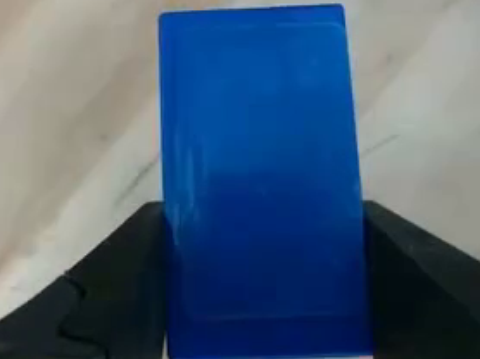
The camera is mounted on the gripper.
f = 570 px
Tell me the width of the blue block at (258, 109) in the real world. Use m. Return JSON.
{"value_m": 0.031}
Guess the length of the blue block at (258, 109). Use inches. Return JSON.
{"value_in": 2.2}
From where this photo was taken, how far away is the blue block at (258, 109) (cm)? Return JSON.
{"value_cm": 9.3}
